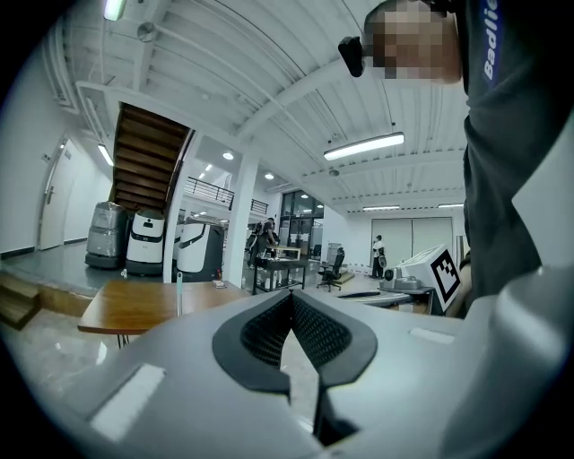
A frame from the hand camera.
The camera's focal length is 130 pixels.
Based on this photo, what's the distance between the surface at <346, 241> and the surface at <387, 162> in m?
4.12 meters
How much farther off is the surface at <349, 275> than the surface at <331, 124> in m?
3.07 meters
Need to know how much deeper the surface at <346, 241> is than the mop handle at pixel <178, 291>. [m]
5.15 meters
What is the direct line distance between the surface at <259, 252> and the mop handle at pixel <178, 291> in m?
3.34 meters
